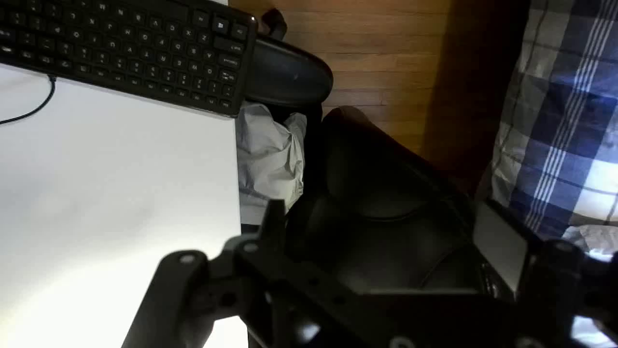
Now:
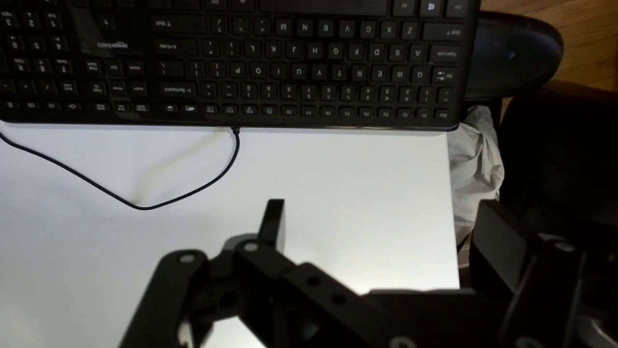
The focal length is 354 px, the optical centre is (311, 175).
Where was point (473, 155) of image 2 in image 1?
[281, 149]
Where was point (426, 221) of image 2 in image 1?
[215, 185]
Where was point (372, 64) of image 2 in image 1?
[174, 54]
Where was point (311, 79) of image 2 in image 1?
[122, 53]
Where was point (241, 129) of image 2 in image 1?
[57, 78]
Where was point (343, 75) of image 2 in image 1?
[150, 56]
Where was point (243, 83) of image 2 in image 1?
[61, 41]
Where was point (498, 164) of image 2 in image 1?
[300, 160]
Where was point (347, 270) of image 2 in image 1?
[147, 216]
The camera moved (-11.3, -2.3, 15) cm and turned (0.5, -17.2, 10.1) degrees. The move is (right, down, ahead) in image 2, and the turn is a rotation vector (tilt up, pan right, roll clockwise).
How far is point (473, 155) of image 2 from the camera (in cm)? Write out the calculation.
Match in image 1: (281, 149)
Lens distortion: small
Corrected for the turn = (281, 149) rotated by (-0.5, 17.2, -10.1) degrees = (384, 148)
Shift in x = 384 - 473 = -89 px
Pixels from centre = 384 - 311 = 73 px
Depth = (focal length × move right - pixels from centre × move ahead) / shift = (354 × (-11.3) - 73 × 15) / (-89) = (-4000.2 - 1095) / (-89) = -5095.2 / (-89) = 57.2 cm
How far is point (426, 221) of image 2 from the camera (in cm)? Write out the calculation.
Match in image 1: (215, 185)
Lens distortion: small
Corrected for the turn = (215, 185) rotated by (-0.5, 17.2, -10.1) degrees = (326, 195)
Shift in x = 326 - 426 = -100 px
Pixels from centre = 326 - 311 = 15 px
Depth = (focal length × move right - pixels from centre × move ahead) / shift = (354 × (-11.3) - 15 × 15) / (-100) = (-4000.2 - 225) / (-100) = -4225.2 / (-100) = 42.3 cm
